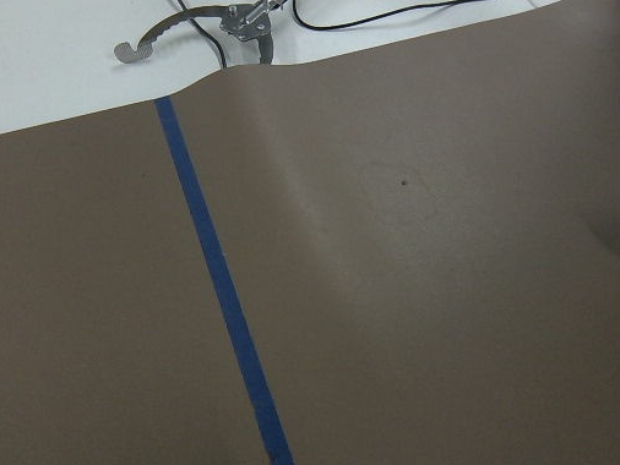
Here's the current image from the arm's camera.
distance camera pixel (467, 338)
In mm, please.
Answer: 290 millimetres.
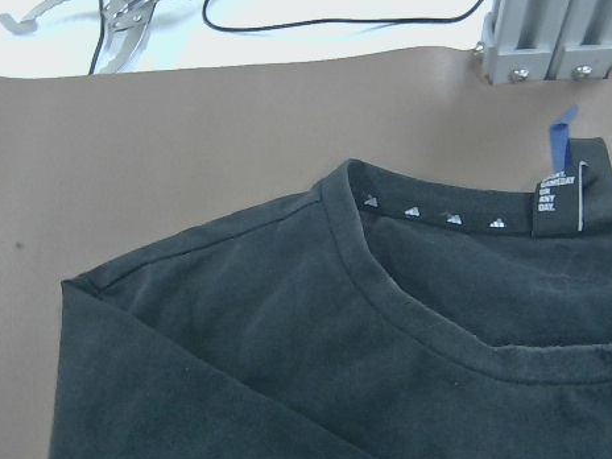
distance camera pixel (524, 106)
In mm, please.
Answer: 324 millimetres.
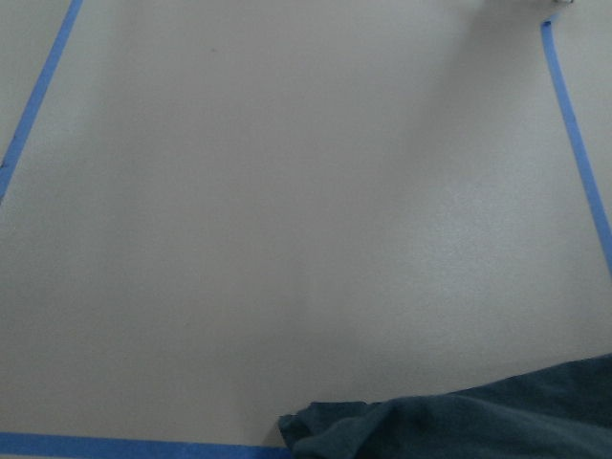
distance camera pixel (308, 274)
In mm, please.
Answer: 273 millimetres.
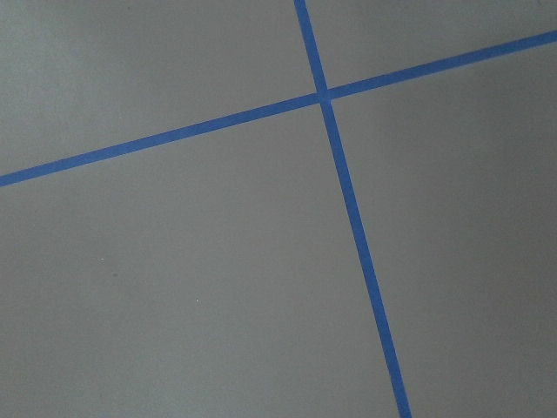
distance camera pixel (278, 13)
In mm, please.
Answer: 371 millimetres.
